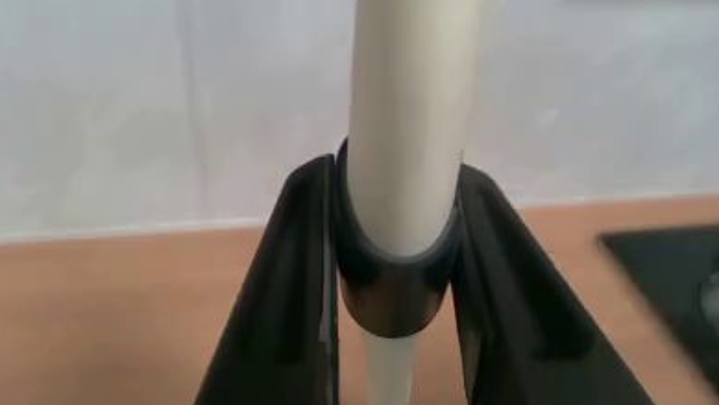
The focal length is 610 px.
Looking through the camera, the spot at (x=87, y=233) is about 76 centimeters away.
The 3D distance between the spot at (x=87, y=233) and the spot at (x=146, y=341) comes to 23 centimeters.
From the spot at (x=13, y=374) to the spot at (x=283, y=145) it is 38 centimeters.
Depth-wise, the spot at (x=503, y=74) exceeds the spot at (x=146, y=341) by 15 centimeters.
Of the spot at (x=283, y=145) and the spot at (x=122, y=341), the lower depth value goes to the spot at (x=122, y=341).
